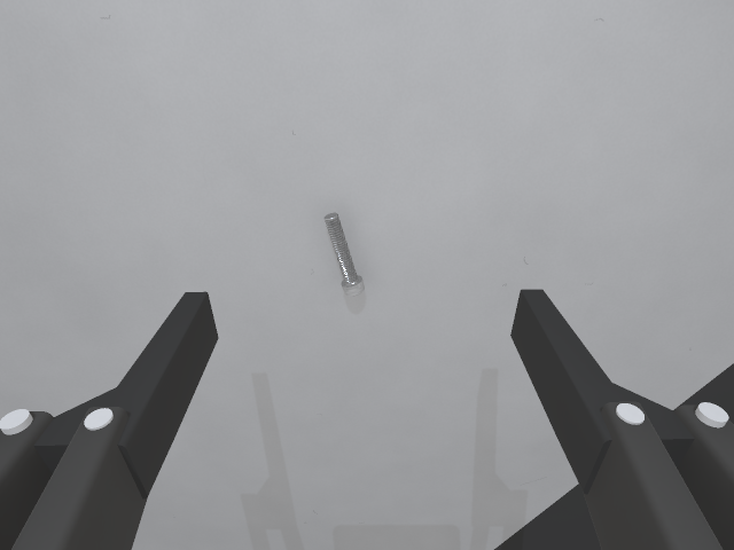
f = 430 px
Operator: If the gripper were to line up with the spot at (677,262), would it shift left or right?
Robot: Relative to my fingers, the spot at (677,262) is on my right.
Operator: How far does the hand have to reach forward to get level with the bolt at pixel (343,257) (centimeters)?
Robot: Only counting the approach direction, the bolt at pixel (343,257) is forward of the fingertip plane by 3 centimeters.
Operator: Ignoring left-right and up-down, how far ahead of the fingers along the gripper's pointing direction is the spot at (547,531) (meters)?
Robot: Measured along the approach axis, the fingertips are short of the spot at (547,531) by 0.03 meters.
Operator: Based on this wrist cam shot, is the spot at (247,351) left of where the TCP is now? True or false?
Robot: true
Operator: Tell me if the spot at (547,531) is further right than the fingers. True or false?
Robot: true
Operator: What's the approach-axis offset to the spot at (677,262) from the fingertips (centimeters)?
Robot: Projected onto the approach axis, the distance from the fingertips to the spot at (677,262) comes to 3 centimeters.
